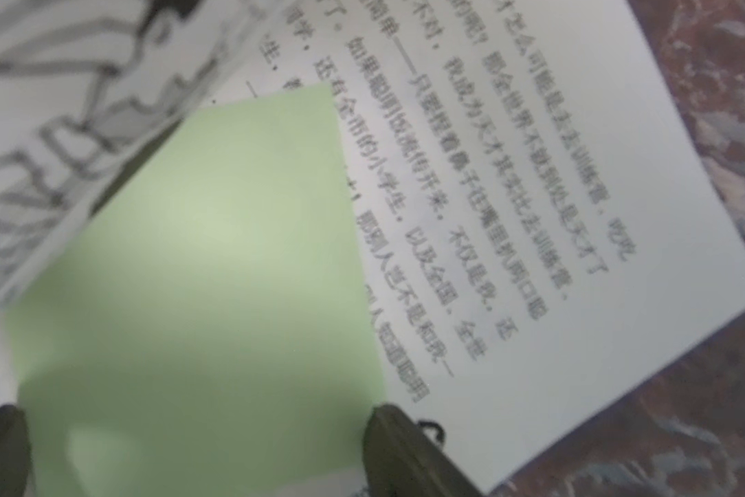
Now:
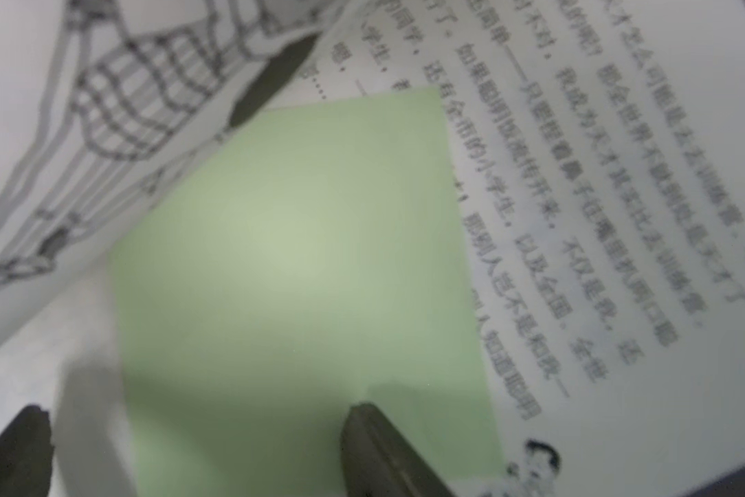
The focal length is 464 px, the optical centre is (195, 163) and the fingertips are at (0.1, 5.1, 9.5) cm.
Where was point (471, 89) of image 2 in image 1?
[362, 85]
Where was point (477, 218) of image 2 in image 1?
[370, 215]
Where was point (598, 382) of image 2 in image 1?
[478, 359]
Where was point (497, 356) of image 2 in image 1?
[390, 346]
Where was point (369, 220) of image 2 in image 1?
[267, 225]
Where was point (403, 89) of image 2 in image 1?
[294, 88]
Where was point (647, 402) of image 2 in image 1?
[519, 372]
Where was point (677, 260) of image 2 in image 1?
[550, 240]
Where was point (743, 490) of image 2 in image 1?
[591, 438]
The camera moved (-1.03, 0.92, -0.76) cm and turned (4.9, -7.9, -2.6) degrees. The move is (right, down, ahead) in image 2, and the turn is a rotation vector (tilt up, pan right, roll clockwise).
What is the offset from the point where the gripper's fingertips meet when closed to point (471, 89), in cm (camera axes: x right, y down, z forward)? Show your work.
Match in image 1: (362, 85)
Lens distortion: small
With the camera's turn undone = (362, 85) rotated by (-4.9, 7.9, 2.6) degrees = (439, 131)
Disparity in y = 131 - 89 = 42 px
Pixels from centre = 131 - 163 = -32 px
Depth = (focal length × move down - pixels from centre × move ahead) / disparity = (464 × 0.92 - (-32) × (-0.76)) / 42 = (426.88 - 24.32) / 42 = 402.56 / 42 = 9.6 cm
Right of the camera = (x - centre x) × depth / focal length = (471 - 195) × 9.6 / 464 = 5.7 cm
Down from the camera = (y - centre y) × depth / focal length = (89 - 163) × 9.6 / 464 = -1.5 cm
Offset = (right, down, depth) - fingertips = (5.7, -1.5, 9.6) - (0.1, 5.1, 9.5) = (5.6, -6.6, 0.1) cm
Would the fingertips close on that exact spot? no
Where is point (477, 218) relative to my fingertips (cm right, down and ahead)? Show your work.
Match in image 1: (370, 215)
Lens distortion: small
With the camera's turn undone = (370, 215) rotated by (-4.9, 7.9, 2.6) degrees = (447, 271)
Disparity in y = 271 - 218 = 53 px
Pixels from centre = 271 - 163 = 108 px
Depth = (focal length × move down - pixels from centre × move ahead) / disparity = (464 × 0.92 - 108 × (-0.76)) / 53 = (426.88 - (-82.08)) / 53 = 508.96 / 53 = 9.6 cm
Right of the camera = (x - centre x) × depth / focal length = (477 - 195) × 9.6 / 464 = 5.8 cm
Down from the camera = (y - centre y) × depth / focal length = (218 - 163) × 9.6 / 464 = 1.1 cm
Offset = (right, down, depth) - fingertips = (5.8, 1.1, 9.6) - (0.1, 5.1, 9.5) = (5.7, -4.0, 0.1) cm
Would the fingertips close on that exact spot? no
